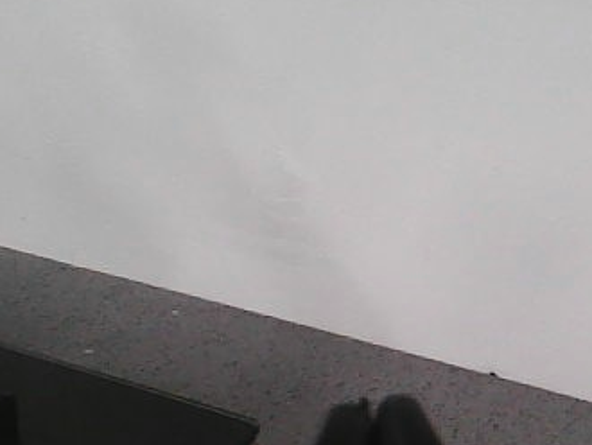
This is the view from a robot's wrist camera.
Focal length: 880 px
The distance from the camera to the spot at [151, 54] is 53.5 centimetres.
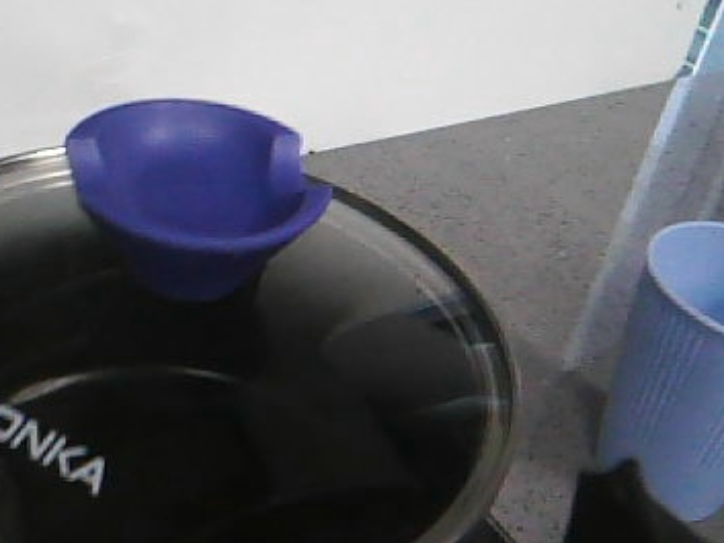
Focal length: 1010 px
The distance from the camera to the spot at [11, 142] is 47.6 centimetres.
